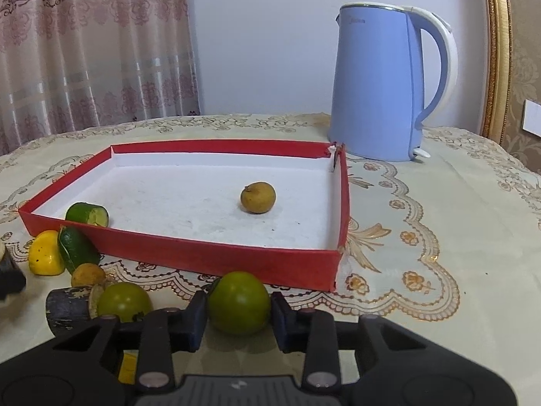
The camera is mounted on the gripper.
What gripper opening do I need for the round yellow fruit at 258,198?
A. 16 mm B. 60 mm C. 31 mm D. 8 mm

C

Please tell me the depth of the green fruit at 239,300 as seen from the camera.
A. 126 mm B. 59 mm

A

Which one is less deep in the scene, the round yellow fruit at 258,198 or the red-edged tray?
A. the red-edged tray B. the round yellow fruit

B

